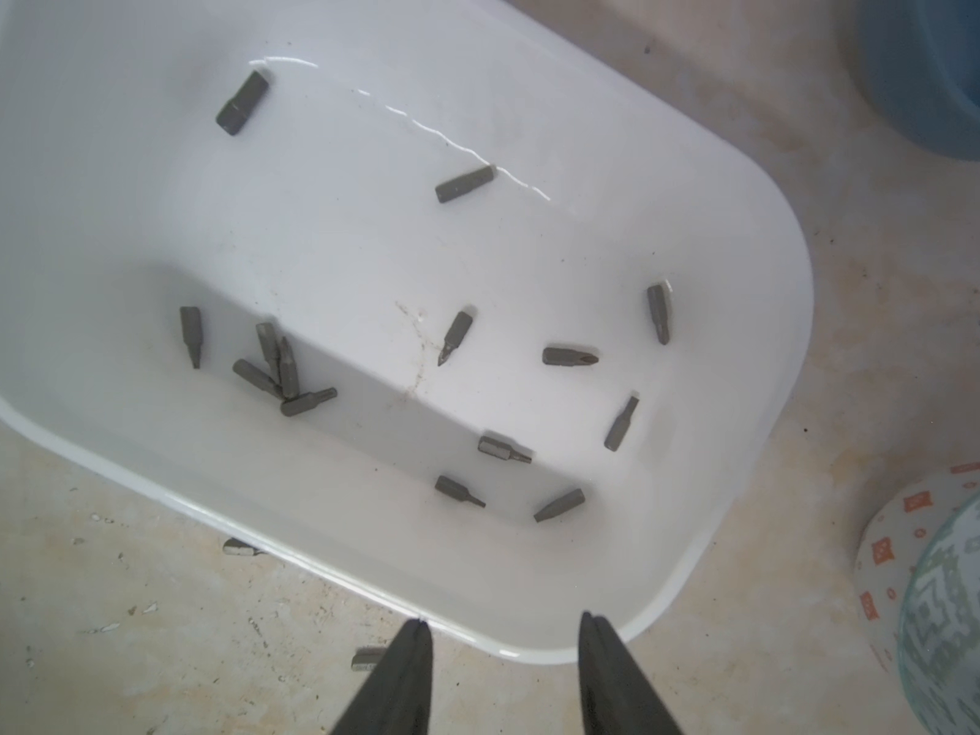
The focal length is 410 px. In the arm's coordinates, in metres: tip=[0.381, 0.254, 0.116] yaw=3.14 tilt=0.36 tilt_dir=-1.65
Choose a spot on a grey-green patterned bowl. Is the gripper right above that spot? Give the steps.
Grey-green patterned bowl: at (970, 649)
Where the gripper would land: (504, 475)
Error right in the picture ≈ 0.154 m
Error up in the picture ≈ -0.035 m
Picture right, in the arm's axes = (cos(yaw), sin(yaw)) = (cos(3.14), sin(3.14)) = (-1.000, 0.002)
Picture up, in the arm's axes = (-sin(yaw), cos(yaw)) = (-0.002, -1.000)
Move = error right · picture right + error up · picture up = 0.154 · (-1.000, 0.002) + (-0.035) · (-0.002, -1.000) = (-0.154, 0.035) m
New position = tip + move = (0.381, 0.254) + (-0.154, 0.035) = (0.227, 0.289) m
Length of the move = √((-0.154)² + 0.035²) = 0.158 m
Lined up (within 0.02 m)? 0.158 ≥ 0.02, so no
